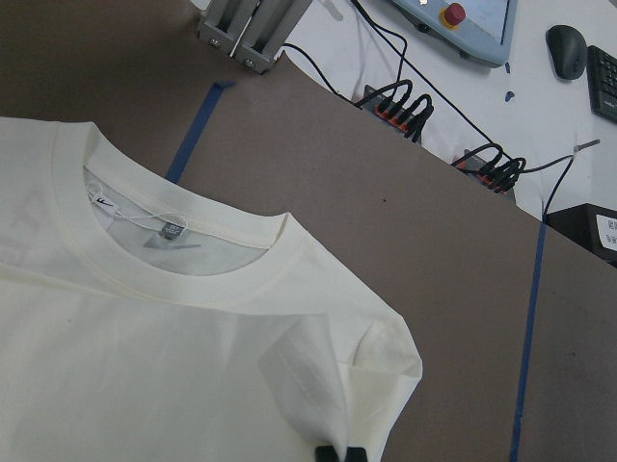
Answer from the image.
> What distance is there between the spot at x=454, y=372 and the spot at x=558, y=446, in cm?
about 14cm
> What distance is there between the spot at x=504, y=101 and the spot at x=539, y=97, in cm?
about 9cm
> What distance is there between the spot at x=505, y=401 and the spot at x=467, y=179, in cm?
about 22cm
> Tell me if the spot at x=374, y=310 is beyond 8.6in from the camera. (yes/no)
yes
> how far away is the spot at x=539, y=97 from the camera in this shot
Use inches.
about 27in
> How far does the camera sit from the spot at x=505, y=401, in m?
about 0.42m
